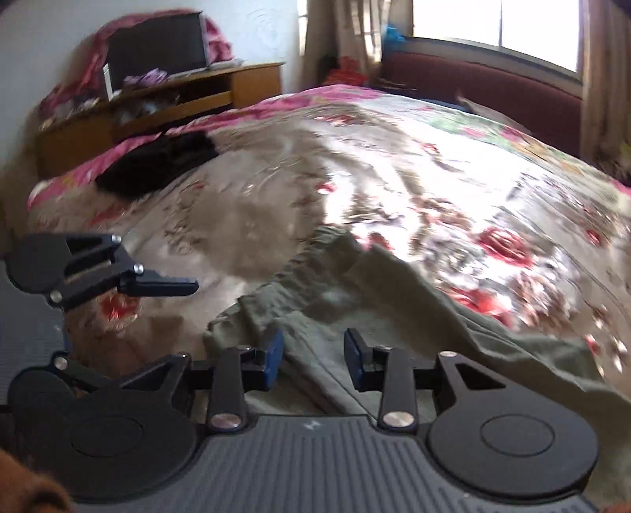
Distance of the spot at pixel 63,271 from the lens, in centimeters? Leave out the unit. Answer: 13.4
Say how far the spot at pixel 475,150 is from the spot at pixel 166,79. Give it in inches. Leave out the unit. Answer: 56.0
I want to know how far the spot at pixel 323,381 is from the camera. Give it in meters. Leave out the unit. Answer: 0.187
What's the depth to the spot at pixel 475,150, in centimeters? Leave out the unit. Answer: 58.7
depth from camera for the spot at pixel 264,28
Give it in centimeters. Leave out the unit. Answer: 163.5
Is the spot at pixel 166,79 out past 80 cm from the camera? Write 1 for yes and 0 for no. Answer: 1
